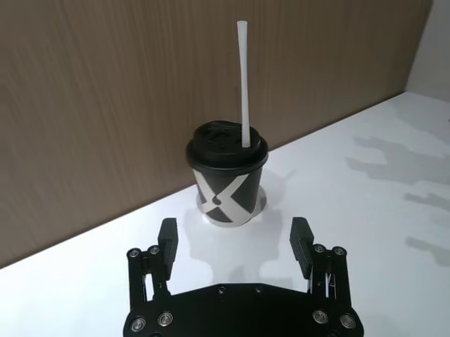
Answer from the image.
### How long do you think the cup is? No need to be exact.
about 12 cm

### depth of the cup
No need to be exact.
about 27 cm

